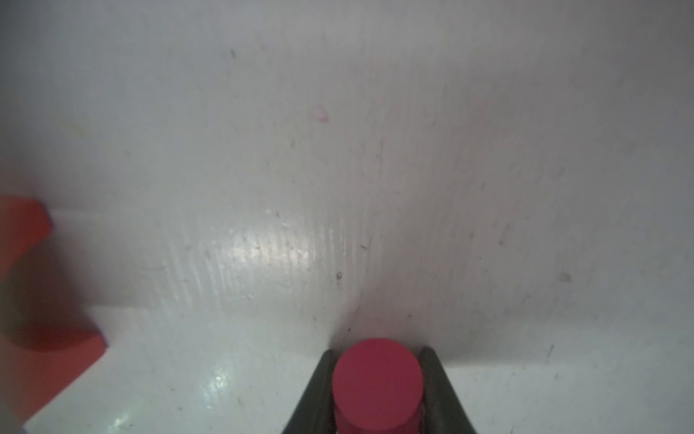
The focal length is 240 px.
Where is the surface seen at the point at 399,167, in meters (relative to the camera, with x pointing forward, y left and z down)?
(0.068, -0.007, -0.016)

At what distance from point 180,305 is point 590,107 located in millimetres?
137

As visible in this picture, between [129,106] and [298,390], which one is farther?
[298,390]

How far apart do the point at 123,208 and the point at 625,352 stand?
18.0cm

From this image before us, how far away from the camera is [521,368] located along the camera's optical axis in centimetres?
9.7

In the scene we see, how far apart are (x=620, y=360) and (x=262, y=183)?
144 millimetres

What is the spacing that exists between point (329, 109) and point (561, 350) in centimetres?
11.4

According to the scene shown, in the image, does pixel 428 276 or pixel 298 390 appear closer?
pixel 428 276

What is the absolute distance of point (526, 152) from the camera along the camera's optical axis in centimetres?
6.6

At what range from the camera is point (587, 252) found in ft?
0.25

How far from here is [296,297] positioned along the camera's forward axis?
85 mm

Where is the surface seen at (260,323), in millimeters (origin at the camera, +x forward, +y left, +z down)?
(89, 42, 32)

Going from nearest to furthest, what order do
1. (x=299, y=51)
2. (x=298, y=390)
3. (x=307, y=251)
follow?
1. (x=299, y=51)
2. (x=307, y=251)
3. (x=298, y=390)

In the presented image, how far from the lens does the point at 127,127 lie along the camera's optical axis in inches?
2.50

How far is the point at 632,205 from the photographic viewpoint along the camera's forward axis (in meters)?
0.07

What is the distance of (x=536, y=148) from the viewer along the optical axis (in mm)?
65

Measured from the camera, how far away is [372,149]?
0.07m

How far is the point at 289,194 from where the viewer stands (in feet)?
0.23

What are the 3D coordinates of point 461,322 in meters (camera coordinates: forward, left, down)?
(0.088, -0.032, 0.031)

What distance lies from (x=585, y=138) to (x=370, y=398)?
0.294 feet

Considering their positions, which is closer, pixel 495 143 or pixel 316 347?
pixel 495 143

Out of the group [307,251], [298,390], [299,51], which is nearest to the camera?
[299,51]

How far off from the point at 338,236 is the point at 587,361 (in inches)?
4.20
